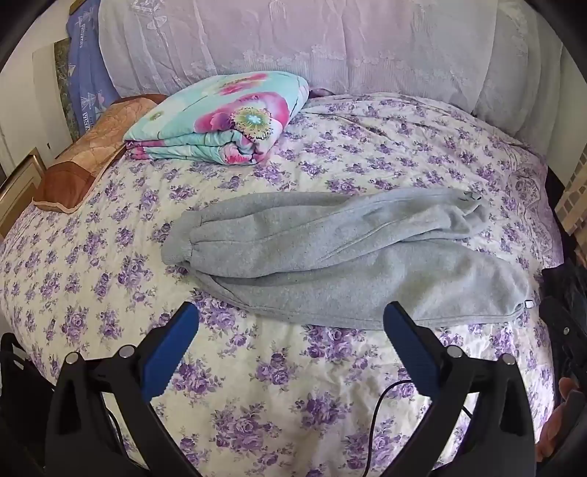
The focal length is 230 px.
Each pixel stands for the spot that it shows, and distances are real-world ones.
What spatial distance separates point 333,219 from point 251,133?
250mm

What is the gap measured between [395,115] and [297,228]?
1.734 feet

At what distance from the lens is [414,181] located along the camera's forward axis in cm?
47.0

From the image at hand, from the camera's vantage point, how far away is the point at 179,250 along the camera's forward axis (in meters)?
0.247

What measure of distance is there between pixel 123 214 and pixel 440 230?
0.615 meters

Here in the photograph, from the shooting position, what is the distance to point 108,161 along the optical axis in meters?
0.470

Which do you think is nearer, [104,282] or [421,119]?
[104,282]

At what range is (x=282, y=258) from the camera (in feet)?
0.915

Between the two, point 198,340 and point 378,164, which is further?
point 378,164

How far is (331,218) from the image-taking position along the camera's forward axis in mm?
295

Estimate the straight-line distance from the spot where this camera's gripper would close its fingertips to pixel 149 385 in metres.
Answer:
0.090

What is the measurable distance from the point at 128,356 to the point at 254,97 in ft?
1.848

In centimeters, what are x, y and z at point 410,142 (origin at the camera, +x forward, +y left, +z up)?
(55.2, -35.4, 29.3)

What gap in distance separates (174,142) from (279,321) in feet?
1.532

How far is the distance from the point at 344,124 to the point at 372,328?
1.892 feet

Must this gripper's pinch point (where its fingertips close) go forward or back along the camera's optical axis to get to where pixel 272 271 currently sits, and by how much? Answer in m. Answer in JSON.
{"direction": "forward", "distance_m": 0.148}

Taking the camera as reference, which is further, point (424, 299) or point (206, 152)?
point (206, 152)

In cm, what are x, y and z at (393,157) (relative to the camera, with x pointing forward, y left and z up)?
(53.7, -28.1, 22.9)

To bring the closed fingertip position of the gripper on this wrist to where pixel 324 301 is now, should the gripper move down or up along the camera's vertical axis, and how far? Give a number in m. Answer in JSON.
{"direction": "down", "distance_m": 0.039}

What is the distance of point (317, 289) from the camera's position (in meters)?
0.270

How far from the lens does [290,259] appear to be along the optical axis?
0.917 ft

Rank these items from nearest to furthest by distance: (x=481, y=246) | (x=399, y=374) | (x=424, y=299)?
(x=399, y=374) < (x=424, y=299) < (x=481, y=246)

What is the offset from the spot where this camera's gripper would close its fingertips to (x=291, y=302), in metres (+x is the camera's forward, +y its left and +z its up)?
(0.130, -0.002, -0.036)

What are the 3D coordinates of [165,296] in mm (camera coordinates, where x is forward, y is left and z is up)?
(274, 174, -76)

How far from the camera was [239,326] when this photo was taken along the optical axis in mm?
267

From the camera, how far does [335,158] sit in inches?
20.05

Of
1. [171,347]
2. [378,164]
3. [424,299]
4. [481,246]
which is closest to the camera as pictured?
[171,347]
